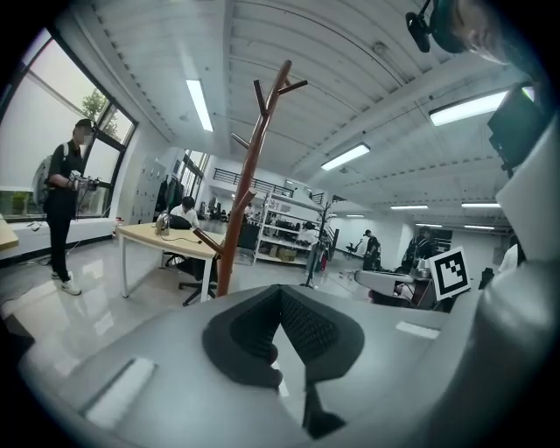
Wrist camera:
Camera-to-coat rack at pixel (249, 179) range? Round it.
About 0.3m
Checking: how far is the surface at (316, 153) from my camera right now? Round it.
About 2.6m
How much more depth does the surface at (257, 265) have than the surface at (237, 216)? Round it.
About 2.8m
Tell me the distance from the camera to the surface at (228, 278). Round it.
About 0.3m
